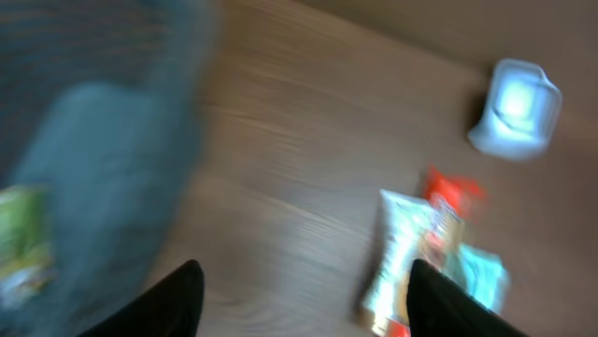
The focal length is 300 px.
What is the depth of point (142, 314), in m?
0.06
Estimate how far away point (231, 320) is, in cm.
44.7
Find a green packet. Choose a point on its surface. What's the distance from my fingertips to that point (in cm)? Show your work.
Where the fingertips would meet: pixel (297, 276), depth ~ 9.5 cm
Green packet: pixel (25, 256), depth ~ 39.4 cm
Forward = object depth - fingertip depth = 39.4 - 9.5 = 29.9 cm
Right of the fingertips ~ -35.9 cm
Down from the fingertips ~ 8.1 cm
Distance = sqrt(forward**2 + right**2 + down**2) = sqrt(29.9**2 + (-35.9)**2 + 8.1**2) = 47.4 cm
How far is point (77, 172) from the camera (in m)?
0.44
